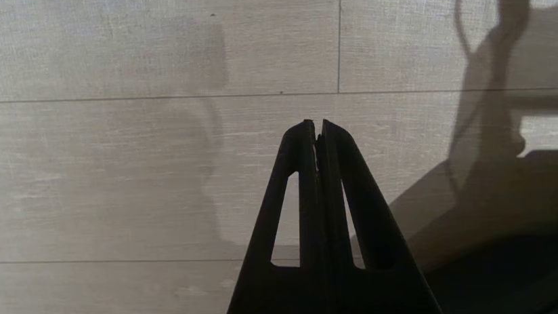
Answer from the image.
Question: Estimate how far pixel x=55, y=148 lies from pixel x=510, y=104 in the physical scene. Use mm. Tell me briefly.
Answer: A straight line from pixel x=510, y=104 to pixel x=55, y=148 would be 468 millimetres long.

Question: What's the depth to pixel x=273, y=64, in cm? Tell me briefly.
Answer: Pixel x=273, y=64 sits 42.5 centimetres from the camera.

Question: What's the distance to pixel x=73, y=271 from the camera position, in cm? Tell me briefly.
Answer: Seen from the camera, pixel x=73, y=271 lies at a depth of 52.5 centimetres.

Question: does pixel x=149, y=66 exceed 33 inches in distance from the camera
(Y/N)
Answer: N

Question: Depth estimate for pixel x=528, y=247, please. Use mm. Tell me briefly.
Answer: Seen from the camera, pixel x=528, y=247 lies at a depth of 477 millimetres.

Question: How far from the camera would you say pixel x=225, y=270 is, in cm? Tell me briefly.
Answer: Pixel x=225, y=270 has a depth from the camera of 52.0 centimetres.

